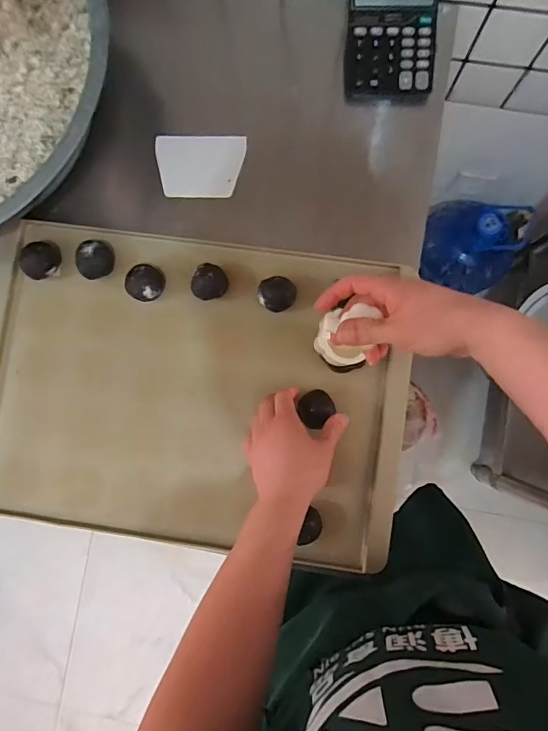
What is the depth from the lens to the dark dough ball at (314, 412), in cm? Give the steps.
Edge pixels: (298, 397), (322, 428)
True size parallel to the image plane ≈ 4.8 cm
Size in pixels = √((322 - 298)² + (428 - 397)²) = 39 px
Focal length ≈ 450 px
Depth = focal length × true size / size in pixels = 450 × 4.8 / 39 = 55.4 cm
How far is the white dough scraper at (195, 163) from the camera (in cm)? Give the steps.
Edge pixels: (154, 154), (246, 154)
True size parallel to the image plane ≈ 12.7 cm
Size in pixels = 246 - 154 = 92 px
Depth = focal length × true size / size in pixels = 450 × 12.7 / 92 = 62.1 cm
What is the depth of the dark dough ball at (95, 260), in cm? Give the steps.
Edge pixels: (95, 239), (95, 280)
True size parallel to the image plane ≈ 5.3 cm
Size in pixels = 280 - 239 = 41 px
Depth = focal length × true size / size in pixels = 450 × 5.3 / 41 = 58.2 cm
